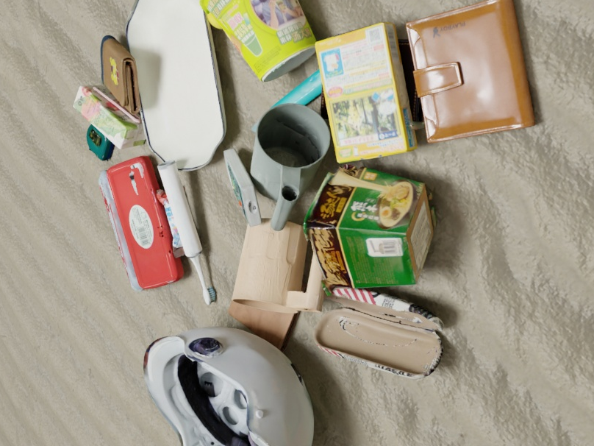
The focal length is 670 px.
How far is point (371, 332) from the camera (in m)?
0.753
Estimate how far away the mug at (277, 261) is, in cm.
83.2
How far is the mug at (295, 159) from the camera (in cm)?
79.0
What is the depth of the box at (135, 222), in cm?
105.5
